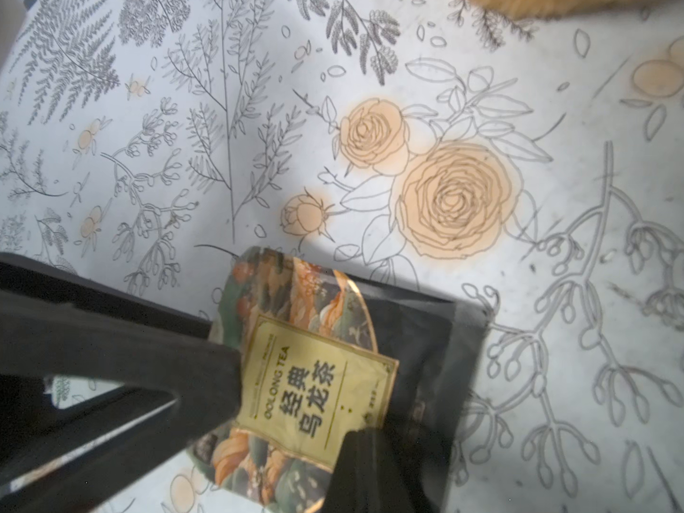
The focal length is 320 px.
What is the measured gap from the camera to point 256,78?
156 mm

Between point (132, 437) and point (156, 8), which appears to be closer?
point (132, 437)

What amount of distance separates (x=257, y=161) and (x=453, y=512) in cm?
13.8

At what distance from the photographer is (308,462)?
0.328 feet

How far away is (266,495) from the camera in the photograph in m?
0.104

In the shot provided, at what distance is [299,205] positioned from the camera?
129 millimetres

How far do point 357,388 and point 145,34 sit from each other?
23.0 centimetres

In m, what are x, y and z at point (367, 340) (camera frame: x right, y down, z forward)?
(0.008, 0.025, 0.100)

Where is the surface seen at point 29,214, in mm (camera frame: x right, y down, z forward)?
(-191, -24, 212)

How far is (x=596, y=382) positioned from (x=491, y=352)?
0.026m

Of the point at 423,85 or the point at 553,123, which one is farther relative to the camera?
the point at 423,85

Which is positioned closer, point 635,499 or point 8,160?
point 635,499

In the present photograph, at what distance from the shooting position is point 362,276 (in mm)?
111

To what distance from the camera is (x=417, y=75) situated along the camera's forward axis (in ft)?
0.395

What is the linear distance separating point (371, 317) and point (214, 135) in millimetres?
116

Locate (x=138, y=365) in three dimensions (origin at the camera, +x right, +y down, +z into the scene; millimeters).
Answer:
(-45, 23, 75)

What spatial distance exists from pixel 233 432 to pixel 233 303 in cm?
4.1

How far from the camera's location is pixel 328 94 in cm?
13.6

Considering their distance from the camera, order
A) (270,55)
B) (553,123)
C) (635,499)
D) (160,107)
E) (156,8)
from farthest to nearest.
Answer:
1. (156,8)
2. (160,107)
3. (270,55)
4. (553,123)
5. (635,499)

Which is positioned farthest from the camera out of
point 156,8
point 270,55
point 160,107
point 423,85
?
point 156,8

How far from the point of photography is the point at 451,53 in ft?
0.382

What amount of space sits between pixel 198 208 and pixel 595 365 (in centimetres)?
15.8

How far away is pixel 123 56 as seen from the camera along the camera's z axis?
209 mm
